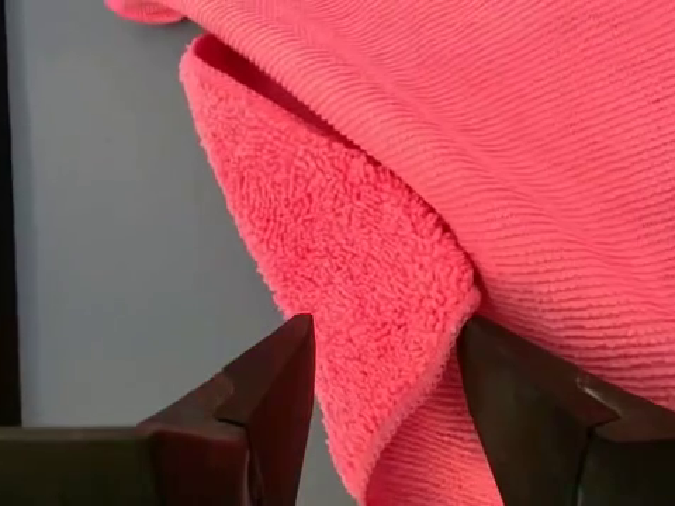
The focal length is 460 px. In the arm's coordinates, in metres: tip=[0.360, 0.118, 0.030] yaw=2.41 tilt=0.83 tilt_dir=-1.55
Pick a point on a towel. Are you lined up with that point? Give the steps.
Towel: at (353, 267)
Going straight down, the gripper lands at: (385, 338)
Gap right in the picture ≈ -0.008 m
Gap up in the picture ≈ 0.018 m
Picture right, in the arm's axes = (cos(yaw), sin(yaw)) = (cos(2.41), sin(2.41)) = (-0.744, 0.668)
Picture up, in the arm's axes = (-sin(yaw), cos(yaw)) = (-0.668, -0.744)
Move = gap right · picture right + gap up · picture up = -0.008 · (-0.744, 0.668) + 0.018 · (-0.668, -0.744) = (-0.006, -0.019) m
New position = tip + move = (0.360, 0.118) + (-0.006, -0.019) = (0.354, 0.099) m
Length of the move = √((-0.006)² + (-0.019)²) = 0.01992 m
Lined up (within 0.02 m)? 0.01992 < 0.02, so yes
